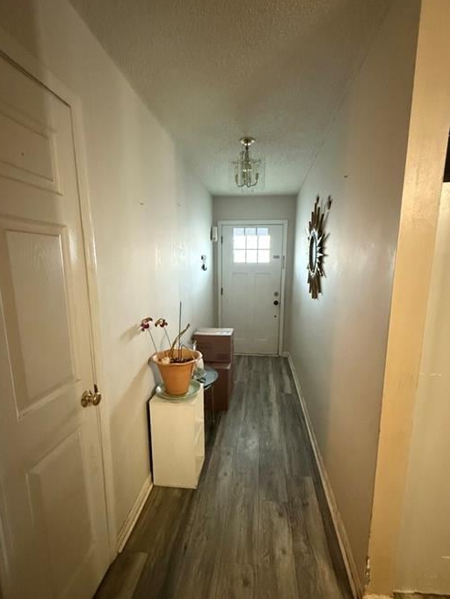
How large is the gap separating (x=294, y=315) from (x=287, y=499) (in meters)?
2.49

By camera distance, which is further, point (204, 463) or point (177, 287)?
point (177, 287)

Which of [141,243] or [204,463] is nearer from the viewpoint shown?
[141,243]

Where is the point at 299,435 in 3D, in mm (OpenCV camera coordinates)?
(656, 1201, 2449)

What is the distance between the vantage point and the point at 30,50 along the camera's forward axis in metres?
0.97

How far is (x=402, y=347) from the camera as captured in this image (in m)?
1.05

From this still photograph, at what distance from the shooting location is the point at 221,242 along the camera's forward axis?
447cm

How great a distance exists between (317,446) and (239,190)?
3.26 m

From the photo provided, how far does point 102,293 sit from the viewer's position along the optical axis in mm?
1347

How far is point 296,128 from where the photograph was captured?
2.16 meters

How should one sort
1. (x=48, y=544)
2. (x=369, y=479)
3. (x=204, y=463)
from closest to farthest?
(x=48, y=544) → (x=369, y=479) → (x=204, y=463)

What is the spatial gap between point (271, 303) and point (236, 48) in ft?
11.0

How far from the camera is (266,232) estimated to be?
436 centimetres

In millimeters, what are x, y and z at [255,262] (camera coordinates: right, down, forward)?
(473, -541, 4418)

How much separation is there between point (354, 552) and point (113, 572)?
1.17 m

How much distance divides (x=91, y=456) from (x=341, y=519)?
136cm

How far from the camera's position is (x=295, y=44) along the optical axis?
4.39 feet

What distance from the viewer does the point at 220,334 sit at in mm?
3064

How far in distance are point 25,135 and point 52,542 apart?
1.39m

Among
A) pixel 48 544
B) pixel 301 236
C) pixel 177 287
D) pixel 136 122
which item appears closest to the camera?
pixel 48 544

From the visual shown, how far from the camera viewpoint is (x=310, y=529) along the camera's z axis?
1565mm

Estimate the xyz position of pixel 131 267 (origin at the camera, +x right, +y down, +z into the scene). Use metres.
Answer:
(-0.53, -0.17, 1.64)
